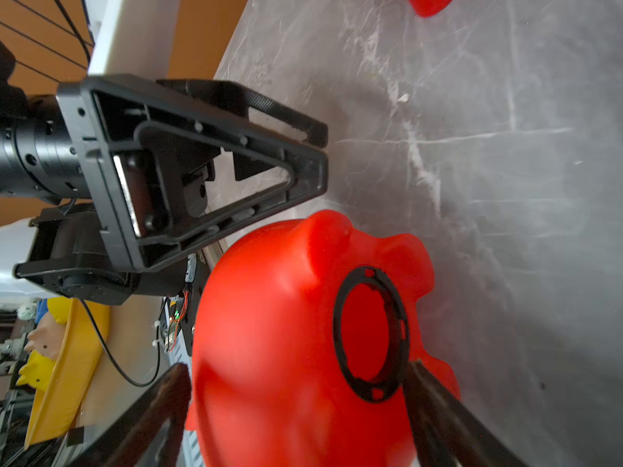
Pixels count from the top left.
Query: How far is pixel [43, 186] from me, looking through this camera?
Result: 0.133 m from the camera.
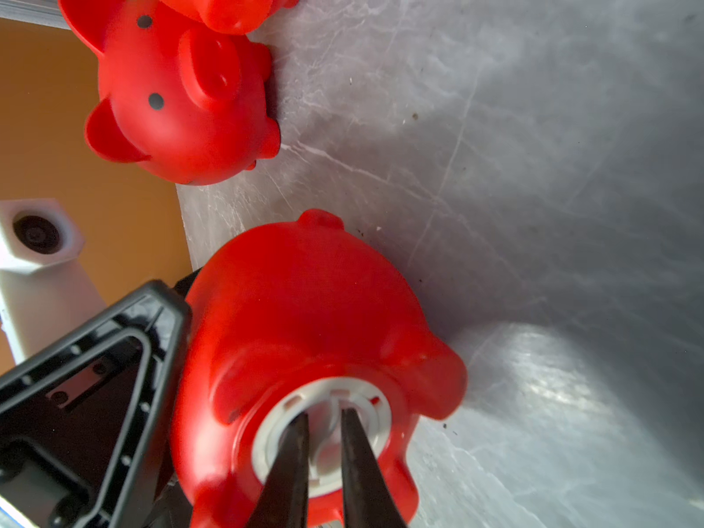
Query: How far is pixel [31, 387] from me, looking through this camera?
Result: 0.077 m from the camera.
